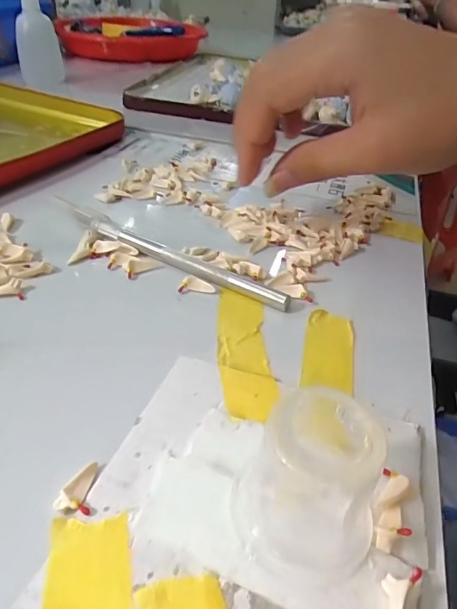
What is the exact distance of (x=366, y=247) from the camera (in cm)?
25.4

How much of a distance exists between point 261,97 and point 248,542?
17.0 cm

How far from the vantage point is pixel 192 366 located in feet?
0.56

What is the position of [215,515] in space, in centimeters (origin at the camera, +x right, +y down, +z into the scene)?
(-0.4, 5.7, 12.2)

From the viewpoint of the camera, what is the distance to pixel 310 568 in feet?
0.37

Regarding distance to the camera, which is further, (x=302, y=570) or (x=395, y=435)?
(x=395, y=435)

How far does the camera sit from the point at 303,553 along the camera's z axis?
0.377ft

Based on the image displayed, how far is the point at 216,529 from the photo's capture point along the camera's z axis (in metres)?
0.12

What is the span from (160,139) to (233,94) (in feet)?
0.29

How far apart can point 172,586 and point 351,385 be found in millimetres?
92

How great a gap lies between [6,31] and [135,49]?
154 mm

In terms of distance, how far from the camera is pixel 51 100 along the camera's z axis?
1.304 feet

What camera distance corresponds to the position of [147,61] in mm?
607

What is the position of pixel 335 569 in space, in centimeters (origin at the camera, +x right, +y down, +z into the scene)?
(2.7, 6.6, 11.3)

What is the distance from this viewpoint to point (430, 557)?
12.1 cm

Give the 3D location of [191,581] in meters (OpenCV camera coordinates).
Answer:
(-0.009, 0.068, 0.111)

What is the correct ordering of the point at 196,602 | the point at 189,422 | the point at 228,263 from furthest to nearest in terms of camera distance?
the point at 228,263, the point at 189,422, the point at 196,602

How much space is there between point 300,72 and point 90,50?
0.53m

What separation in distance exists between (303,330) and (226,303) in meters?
0.04

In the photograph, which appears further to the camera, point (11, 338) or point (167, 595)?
point (11, 338)

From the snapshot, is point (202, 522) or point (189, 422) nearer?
point (202, 522)

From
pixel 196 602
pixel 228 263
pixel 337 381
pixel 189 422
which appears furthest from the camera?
pixel 228 263

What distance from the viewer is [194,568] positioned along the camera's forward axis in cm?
11.3
